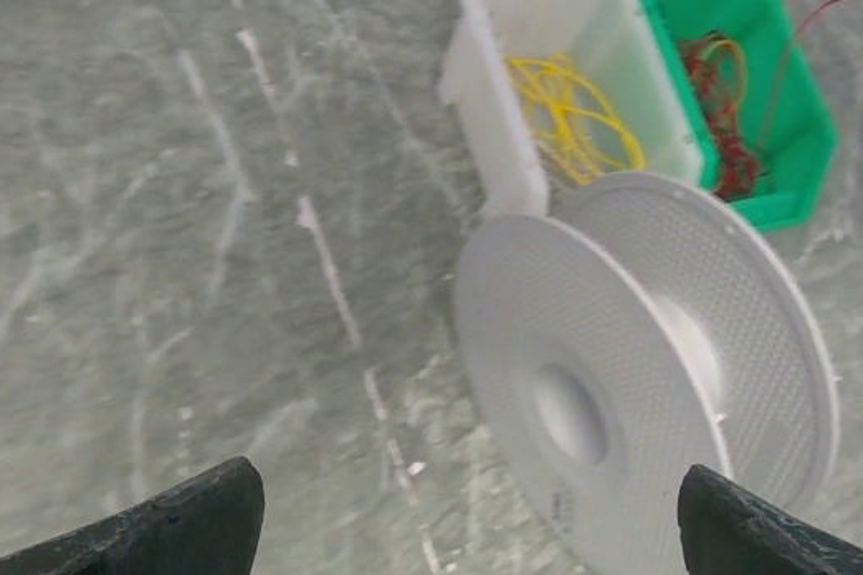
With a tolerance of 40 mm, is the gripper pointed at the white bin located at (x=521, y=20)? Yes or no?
No.
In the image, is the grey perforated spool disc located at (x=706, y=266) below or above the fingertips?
Above.
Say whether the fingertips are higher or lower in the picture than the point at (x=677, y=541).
Higher.
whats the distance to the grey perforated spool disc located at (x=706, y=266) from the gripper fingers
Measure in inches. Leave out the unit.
8.0
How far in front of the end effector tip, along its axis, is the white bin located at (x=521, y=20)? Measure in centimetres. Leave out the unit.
39.1
